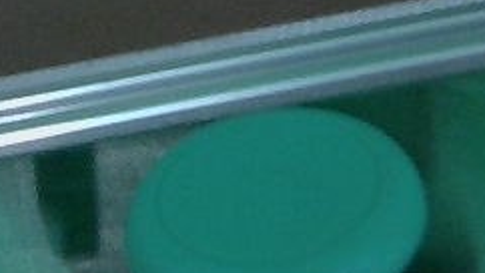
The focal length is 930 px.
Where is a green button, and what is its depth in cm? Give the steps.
Position in the image: (279, 215)
Endpoints: (129, 218), (423, 218)
Size in the image = 423 − 129 = 294 px
Actual size ≈ 4.2 cm
Depth = focal length × actual size / size in the image = 930 × 4.2 / 294 = 13.3 cm
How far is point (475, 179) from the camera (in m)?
0.149
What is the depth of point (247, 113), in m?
0.145
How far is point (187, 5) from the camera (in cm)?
21.1
